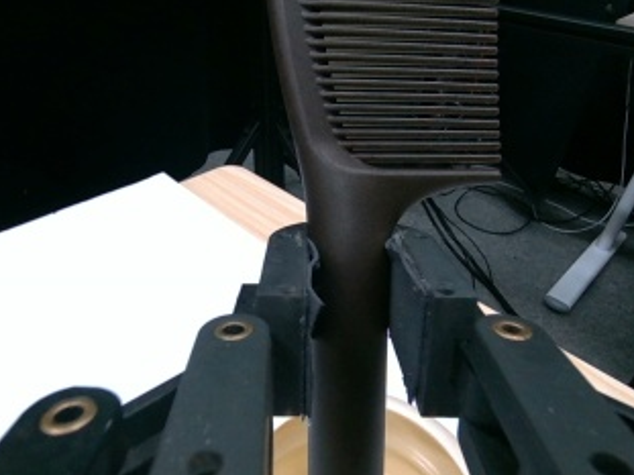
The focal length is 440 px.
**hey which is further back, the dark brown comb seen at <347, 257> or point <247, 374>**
The dark brown comb seen at <347, 257>

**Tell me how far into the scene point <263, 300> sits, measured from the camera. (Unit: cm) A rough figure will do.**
About 7 cm

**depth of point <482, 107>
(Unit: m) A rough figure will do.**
About 0.09 m

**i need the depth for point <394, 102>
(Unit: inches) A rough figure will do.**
About 3 in

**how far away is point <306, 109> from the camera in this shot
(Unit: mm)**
About 89 mm

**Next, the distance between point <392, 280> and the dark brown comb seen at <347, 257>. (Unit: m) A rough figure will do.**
About 0.01 m

